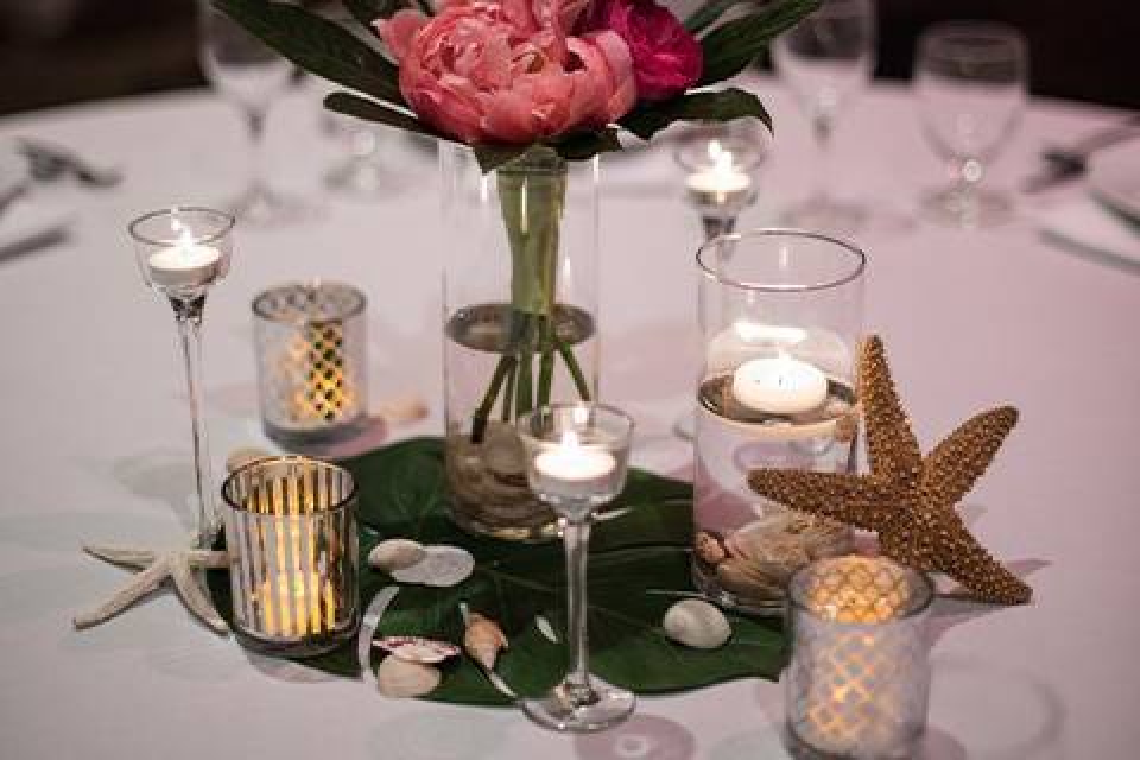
0.19 metres wide hole, the clear glass cylinder vase seen at column 511, row 324 pass or not
True or false? Answer: True
What width must the gripper clear to close on the gold mosaic votive holder seen at column 293, row 554 (m)? Answer: 0.06 metres
which is bigger between the clear glass cylinder vase seen at column 511, row 324 and the gold mosaic votive holder seen at column 293, row 554 Answer: The clear glass cylinder vase
